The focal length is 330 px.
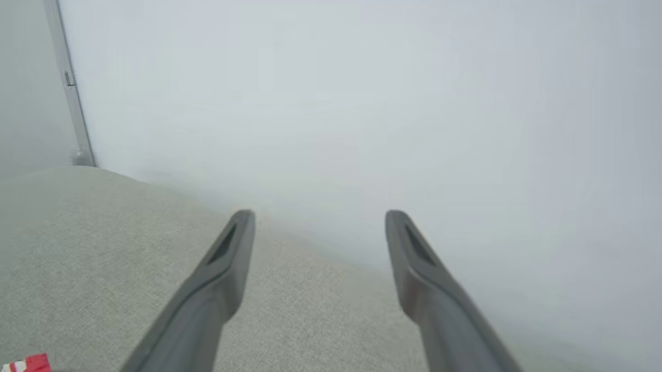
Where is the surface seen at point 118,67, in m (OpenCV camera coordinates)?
(-0.513, -0.289, 0.775)

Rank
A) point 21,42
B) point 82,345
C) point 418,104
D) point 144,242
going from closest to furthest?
point 82,345 → point 144,242 → point 418,104 → point 21,42

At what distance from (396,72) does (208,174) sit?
0.479 m

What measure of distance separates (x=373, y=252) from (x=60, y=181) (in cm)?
57.3

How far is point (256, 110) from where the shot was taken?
63.6cm

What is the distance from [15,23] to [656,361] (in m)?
1.396

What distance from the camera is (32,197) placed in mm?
482

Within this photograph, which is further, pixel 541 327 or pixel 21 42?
pixel 21 42

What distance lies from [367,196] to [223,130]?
0.337m

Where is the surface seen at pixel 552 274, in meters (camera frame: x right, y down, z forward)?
(0.330, 0.132, 0.497)

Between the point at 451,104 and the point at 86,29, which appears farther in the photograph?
the point at 86,29

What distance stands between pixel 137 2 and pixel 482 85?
70.1cm

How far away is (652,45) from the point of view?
372 millimetres

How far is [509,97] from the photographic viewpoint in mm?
451

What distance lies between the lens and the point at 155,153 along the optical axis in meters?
0.822

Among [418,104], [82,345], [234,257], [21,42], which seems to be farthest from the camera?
[21,42]

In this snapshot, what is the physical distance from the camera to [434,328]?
0.237 ft

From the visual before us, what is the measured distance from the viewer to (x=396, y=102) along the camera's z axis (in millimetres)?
517

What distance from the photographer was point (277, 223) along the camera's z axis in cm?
70.0

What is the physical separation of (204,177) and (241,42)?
318 millimetres

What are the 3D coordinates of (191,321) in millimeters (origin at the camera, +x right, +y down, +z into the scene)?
(-30, 29, 67)

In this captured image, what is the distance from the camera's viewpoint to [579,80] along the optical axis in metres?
0.413

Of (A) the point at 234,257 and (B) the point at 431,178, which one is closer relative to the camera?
(A) the point at 234,257
